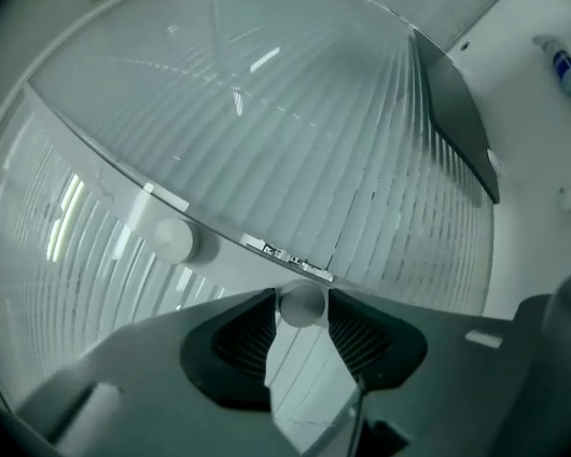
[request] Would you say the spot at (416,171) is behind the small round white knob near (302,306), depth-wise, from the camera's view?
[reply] yes
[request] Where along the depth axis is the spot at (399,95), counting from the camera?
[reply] Seen from the camera, the spot at (399,95) lies at a depth of 18.6 cm.
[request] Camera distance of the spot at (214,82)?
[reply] The depth of the spot at (214,82) is 14.7 cm.
